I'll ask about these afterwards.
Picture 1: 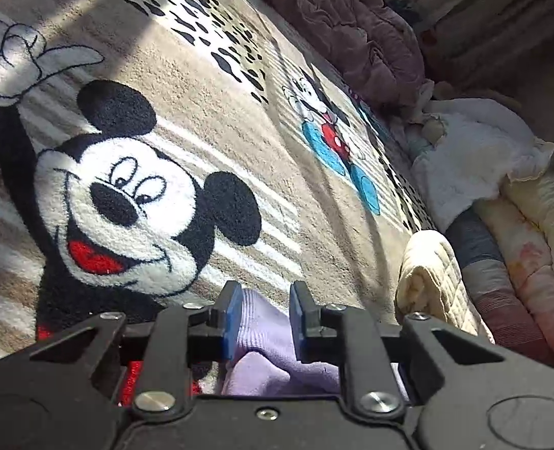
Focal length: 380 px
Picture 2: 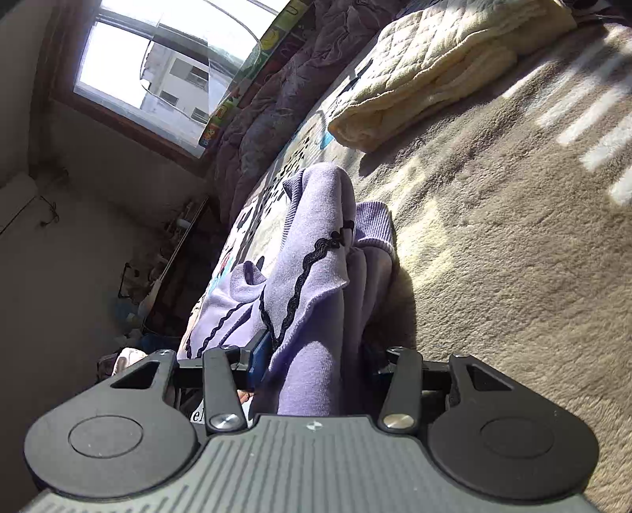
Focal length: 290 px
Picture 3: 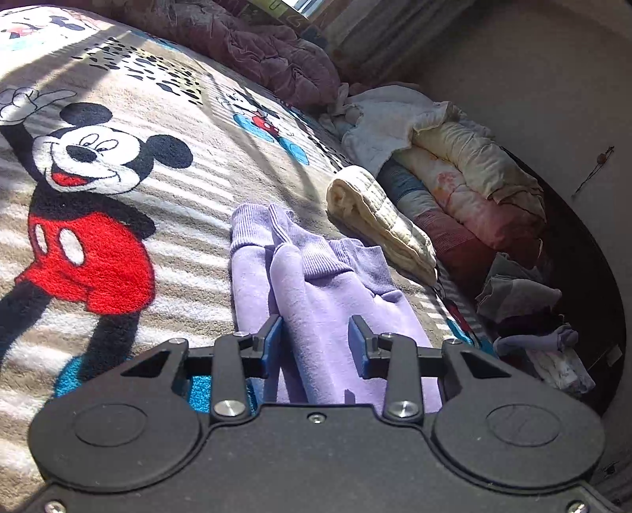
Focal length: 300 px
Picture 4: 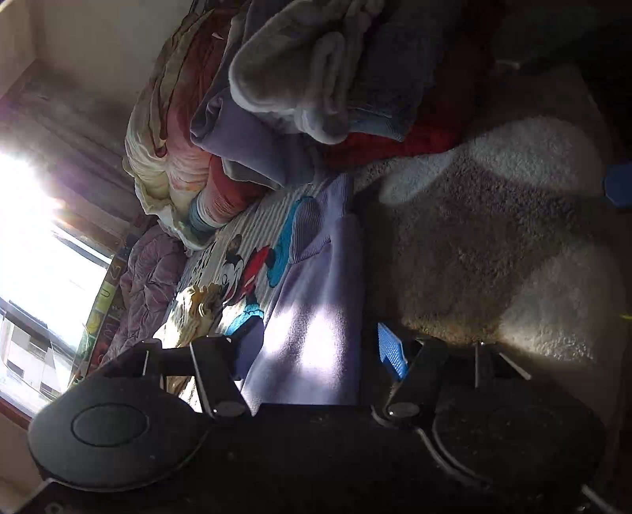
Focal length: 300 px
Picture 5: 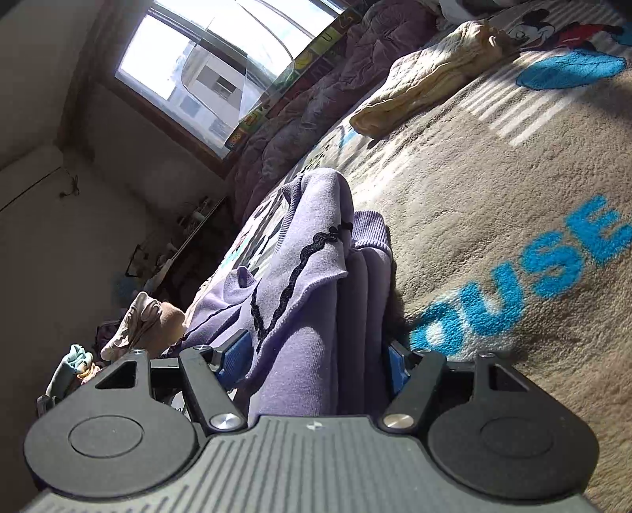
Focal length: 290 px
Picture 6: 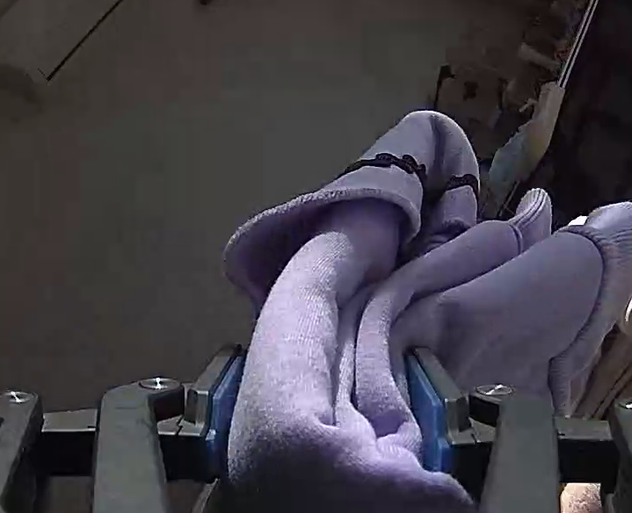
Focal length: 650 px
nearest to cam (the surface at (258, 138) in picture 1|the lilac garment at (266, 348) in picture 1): the lilac garment at (266, 348) in picture 1
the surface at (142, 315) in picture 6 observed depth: 176.3 centimetres
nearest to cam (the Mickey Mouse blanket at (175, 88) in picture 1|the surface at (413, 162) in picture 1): the Mickey Mouse blanket at (175, 88) in picture 1
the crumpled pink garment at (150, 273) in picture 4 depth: 129.8 centimetres
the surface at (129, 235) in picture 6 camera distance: 184.6 centimetres
